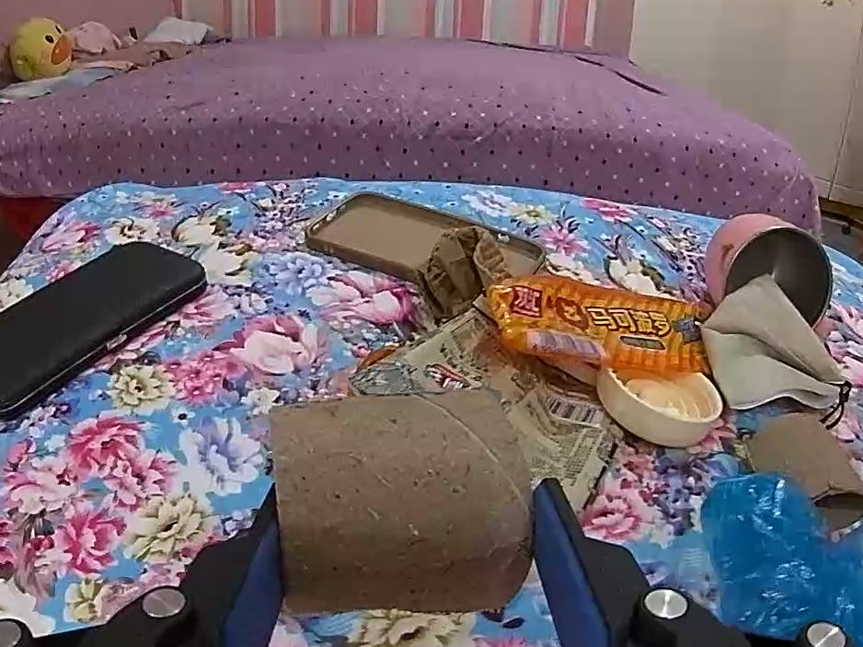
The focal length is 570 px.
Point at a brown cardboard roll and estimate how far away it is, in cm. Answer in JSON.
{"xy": [404, 470], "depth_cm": 11.2}
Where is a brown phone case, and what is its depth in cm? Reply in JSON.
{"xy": [404, 231], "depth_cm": 37.5}
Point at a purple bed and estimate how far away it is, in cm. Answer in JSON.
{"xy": [367, 111], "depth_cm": 91.2}
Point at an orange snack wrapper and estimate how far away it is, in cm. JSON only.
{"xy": [597, 323], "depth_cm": 26.6}
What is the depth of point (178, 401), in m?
0.242
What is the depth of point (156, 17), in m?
2.213
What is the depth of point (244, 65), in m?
1.274
